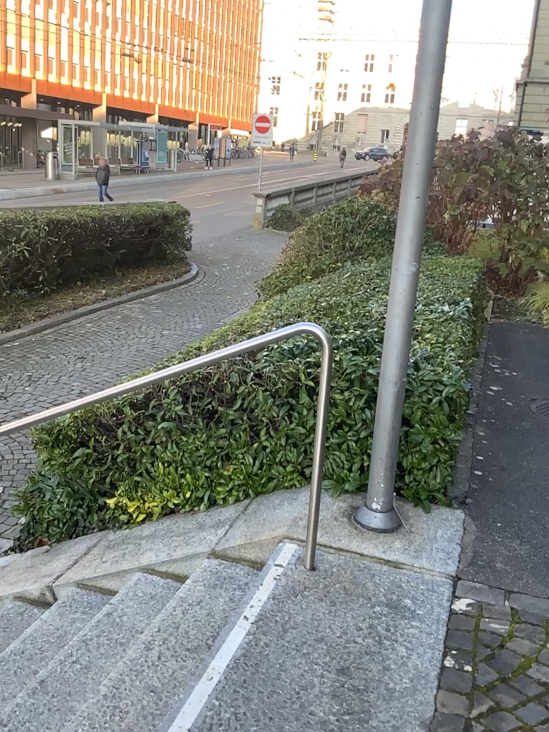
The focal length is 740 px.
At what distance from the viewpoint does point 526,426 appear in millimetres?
4824

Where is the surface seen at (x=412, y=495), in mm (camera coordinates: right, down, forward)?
(647, 610, 3503)

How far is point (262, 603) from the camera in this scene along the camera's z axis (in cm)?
266

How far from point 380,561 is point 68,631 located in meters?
1.30

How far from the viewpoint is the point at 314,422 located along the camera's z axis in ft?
8.80

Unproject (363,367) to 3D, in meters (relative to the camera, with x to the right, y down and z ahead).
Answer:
(0.50, 0.01, 4.16)

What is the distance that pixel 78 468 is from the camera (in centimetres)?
426

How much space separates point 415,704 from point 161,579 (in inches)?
53.0

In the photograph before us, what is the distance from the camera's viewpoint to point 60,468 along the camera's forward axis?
428cm

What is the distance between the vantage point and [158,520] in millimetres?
3921

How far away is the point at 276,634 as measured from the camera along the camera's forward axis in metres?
2.51

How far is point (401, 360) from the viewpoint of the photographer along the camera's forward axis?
3.19m

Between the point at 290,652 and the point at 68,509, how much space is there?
2.22m

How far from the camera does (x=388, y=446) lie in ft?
10.6

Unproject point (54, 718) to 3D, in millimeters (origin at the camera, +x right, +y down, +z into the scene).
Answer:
(-715, 1143, 2452)

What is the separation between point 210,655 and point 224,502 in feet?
4.46

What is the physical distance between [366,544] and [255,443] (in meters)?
0.92
